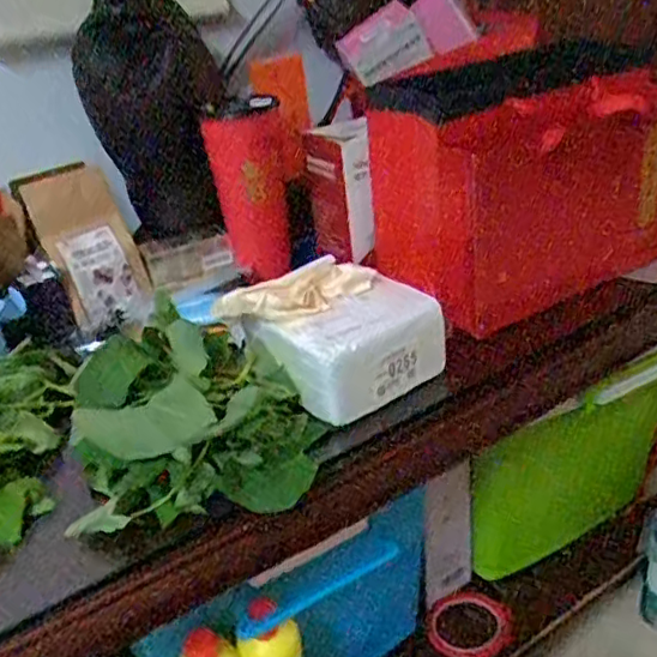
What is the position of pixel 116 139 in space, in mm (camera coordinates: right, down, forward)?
(-273, -244, 879)

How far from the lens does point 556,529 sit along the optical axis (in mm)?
888

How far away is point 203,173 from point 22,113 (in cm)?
26.0

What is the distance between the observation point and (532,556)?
89.7 cm

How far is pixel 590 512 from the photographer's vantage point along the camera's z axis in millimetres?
876

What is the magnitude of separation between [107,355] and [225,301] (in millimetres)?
135

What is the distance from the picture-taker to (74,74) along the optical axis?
854 mm

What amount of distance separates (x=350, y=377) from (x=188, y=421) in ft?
0.479

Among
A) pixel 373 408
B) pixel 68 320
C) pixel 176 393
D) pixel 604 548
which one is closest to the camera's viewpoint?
pixel 176 393

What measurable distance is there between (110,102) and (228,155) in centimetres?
17.0

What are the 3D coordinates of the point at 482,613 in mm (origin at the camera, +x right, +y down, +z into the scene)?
(198, 366, 876)

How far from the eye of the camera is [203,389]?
0.578 metres

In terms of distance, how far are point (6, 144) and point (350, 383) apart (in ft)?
2.015

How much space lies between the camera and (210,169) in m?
0.839

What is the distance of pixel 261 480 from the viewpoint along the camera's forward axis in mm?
563

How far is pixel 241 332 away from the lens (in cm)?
65.4

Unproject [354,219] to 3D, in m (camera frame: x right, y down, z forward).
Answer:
(0.031, -0.132, 0.828)

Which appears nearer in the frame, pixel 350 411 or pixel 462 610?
pixel 350 411

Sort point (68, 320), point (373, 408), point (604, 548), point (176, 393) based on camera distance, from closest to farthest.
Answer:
1. point (176, 393)
2. point (373, 408)
3. point (68, 320)
4. point (604, 548)

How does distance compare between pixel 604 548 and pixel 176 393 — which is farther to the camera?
pixel 604 548

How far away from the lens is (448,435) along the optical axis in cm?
66.0

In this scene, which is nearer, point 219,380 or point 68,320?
point 219,380

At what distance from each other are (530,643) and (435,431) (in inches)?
15.58
